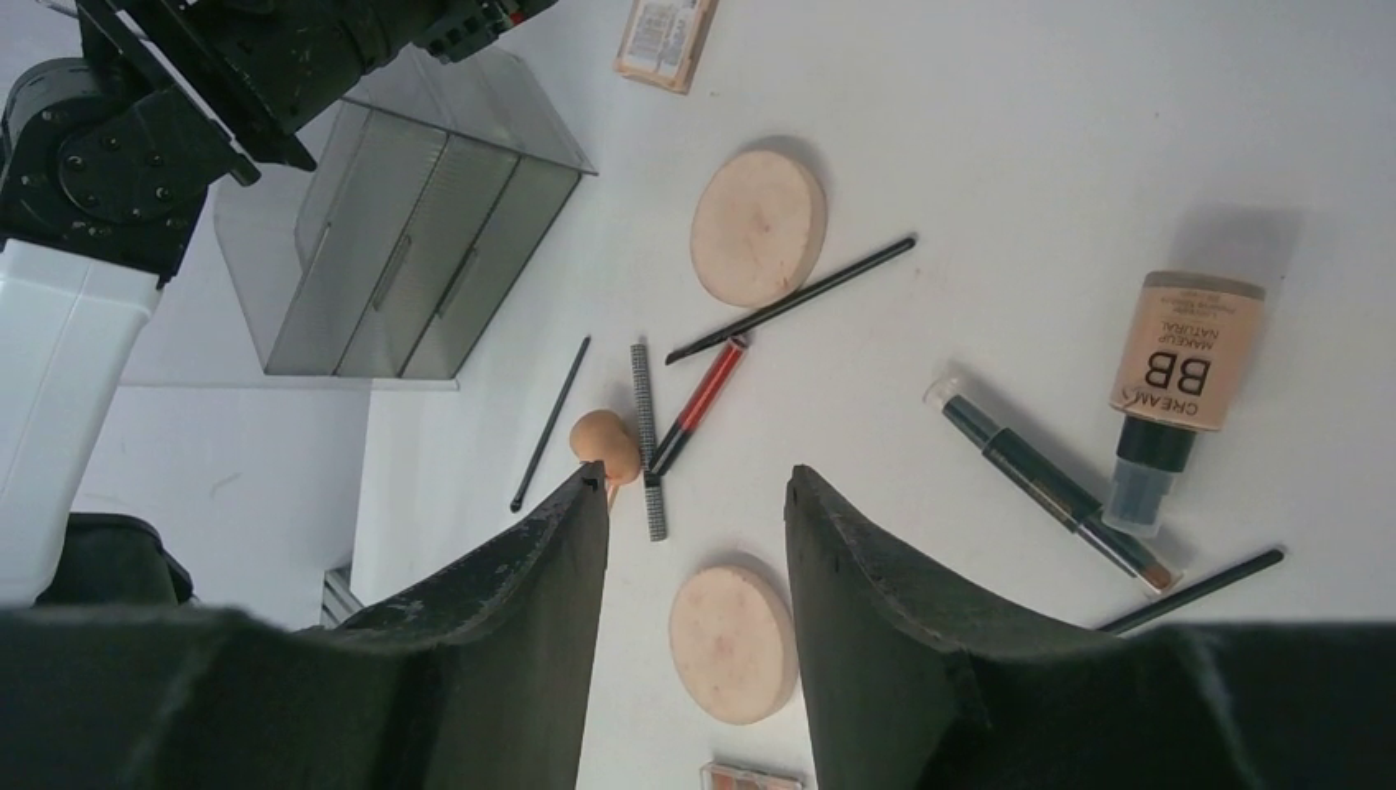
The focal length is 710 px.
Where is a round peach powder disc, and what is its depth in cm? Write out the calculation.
Pixel: (730, 618)
Edge pixels: (724, 566), (741, 723)
Size in pixels = sqrt((741 - 724)^2 + (723 - 566)^2) = 158 px
True size: about 8.8 cm
Depth = focal length * true size / size in pixels = 710 * 8.8 / 158 = 39.5 cm
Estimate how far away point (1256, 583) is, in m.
0.254
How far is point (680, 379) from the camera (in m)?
0.454
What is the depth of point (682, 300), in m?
0.454
